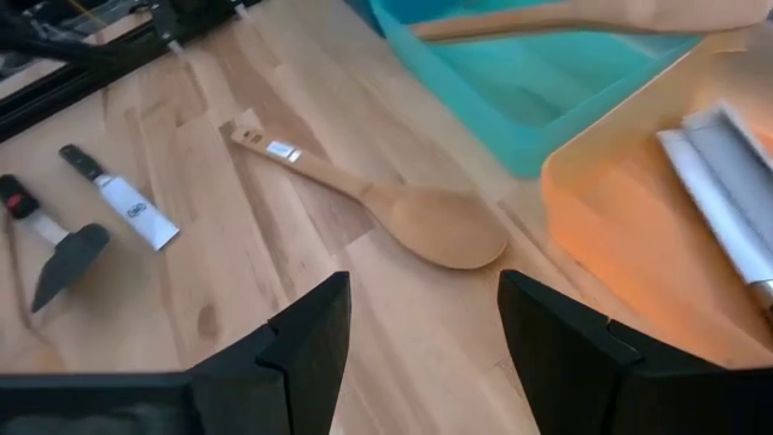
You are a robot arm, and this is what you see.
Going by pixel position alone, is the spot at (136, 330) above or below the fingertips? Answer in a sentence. The spot at (136, 330) appears below the fingertips in the shot.
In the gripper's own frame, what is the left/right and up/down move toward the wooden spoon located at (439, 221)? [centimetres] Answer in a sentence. Aligning the claw with the wooden spoon located at (439, 221) in the end effector's frame takes 2.3 centimeters right and 5.2 centimeters down.
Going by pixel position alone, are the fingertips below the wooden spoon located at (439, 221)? Yes.
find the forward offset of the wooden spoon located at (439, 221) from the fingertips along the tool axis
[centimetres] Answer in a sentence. Ignoring sideways offset, the wooden spoon located at (439, 221) is ahead of the fingertips along the tool axis by 18.5 centimeters.
